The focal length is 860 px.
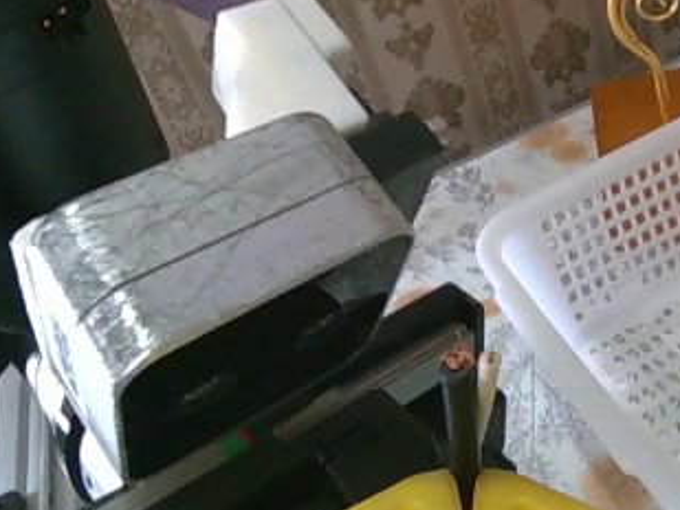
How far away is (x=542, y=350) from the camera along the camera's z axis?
440mm

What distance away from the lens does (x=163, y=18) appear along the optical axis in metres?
0.714

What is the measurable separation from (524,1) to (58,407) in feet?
2.248

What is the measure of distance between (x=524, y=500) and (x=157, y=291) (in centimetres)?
4.8

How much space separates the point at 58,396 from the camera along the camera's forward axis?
7.92 inches

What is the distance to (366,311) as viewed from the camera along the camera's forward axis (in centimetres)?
13.8

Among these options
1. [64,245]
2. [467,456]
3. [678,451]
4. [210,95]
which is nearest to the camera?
[467,456]

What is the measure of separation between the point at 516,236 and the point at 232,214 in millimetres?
434

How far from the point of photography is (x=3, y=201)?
0.180m

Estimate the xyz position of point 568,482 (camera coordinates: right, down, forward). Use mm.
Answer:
(133, 133, 497)

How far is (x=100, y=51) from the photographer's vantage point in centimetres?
18.0

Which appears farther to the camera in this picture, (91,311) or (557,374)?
(557,374)

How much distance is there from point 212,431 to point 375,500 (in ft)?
0.226

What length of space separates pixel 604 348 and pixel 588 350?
10 mm

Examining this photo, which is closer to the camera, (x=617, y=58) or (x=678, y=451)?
(x=678, y=451)

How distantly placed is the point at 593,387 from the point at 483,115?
47.6 cm

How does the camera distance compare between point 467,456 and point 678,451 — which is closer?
point 467,456

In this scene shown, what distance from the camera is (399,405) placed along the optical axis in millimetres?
159

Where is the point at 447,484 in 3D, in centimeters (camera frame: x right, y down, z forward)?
(1.1, 2.3, 8.8)

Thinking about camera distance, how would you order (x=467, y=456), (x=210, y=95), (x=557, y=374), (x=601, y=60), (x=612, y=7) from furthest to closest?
(x=601, y=60), (x=210, y=95), (x=612, y=7), (x=557, y=374), (x=467, y=456)

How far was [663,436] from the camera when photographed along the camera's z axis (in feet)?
1.616

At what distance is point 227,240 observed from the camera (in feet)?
0.348

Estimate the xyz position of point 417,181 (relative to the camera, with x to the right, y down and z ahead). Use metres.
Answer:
(0.011, -0.011, 0.122)
